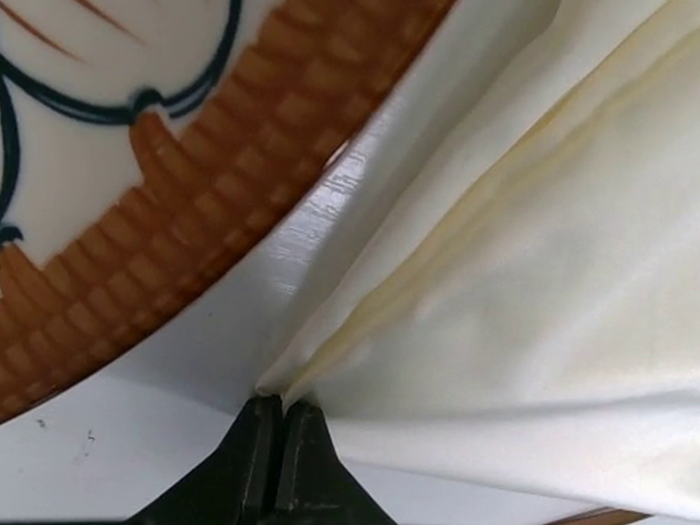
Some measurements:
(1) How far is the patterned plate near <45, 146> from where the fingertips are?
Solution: Distance is 9.6 cm.
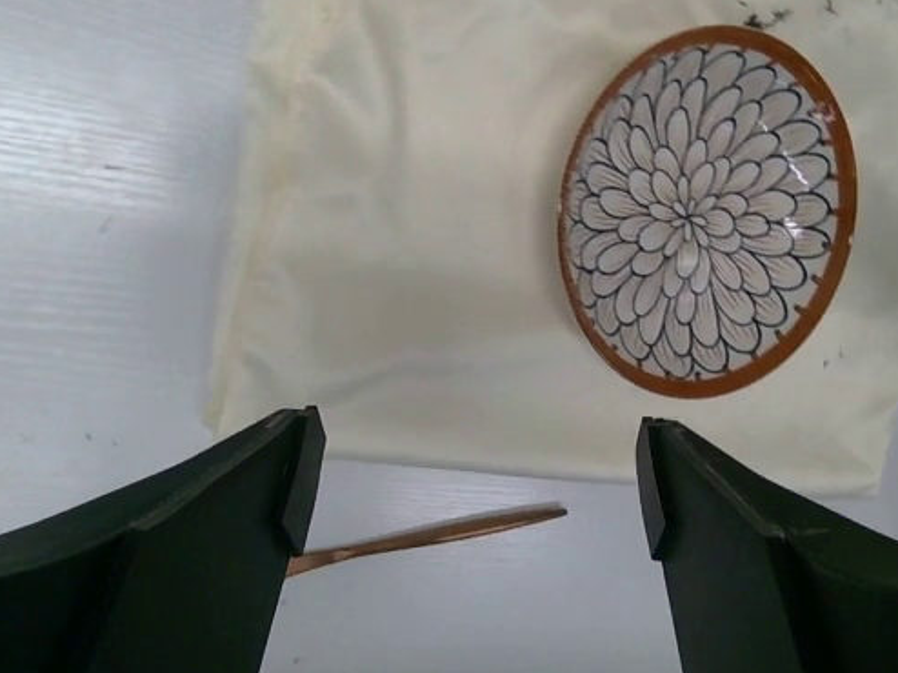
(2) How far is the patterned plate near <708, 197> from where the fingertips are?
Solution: Distance is 32.2 cm.
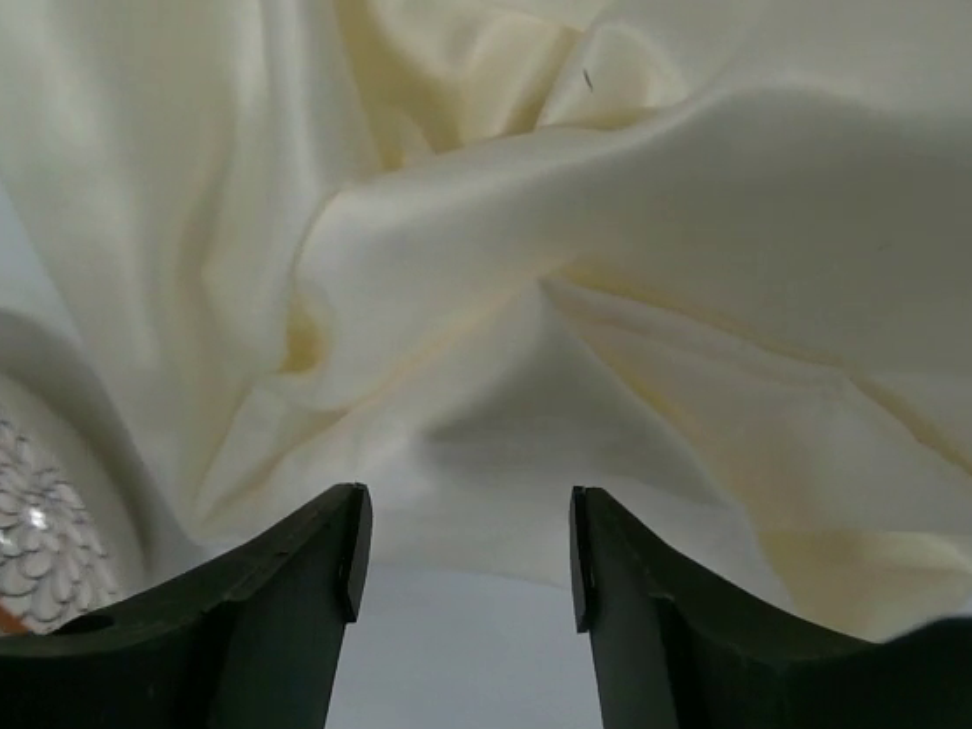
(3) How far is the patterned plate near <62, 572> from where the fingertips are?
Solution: Distance is 32.9 cm.
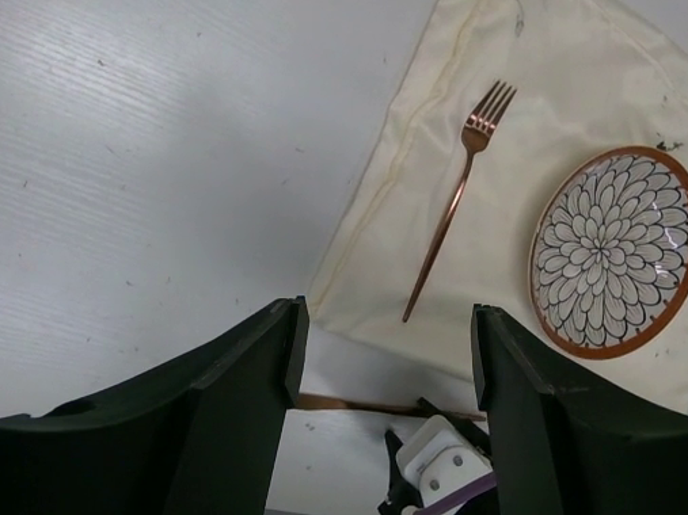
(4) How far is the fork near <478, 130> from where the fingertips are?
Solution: Distance is 31.8 cm.
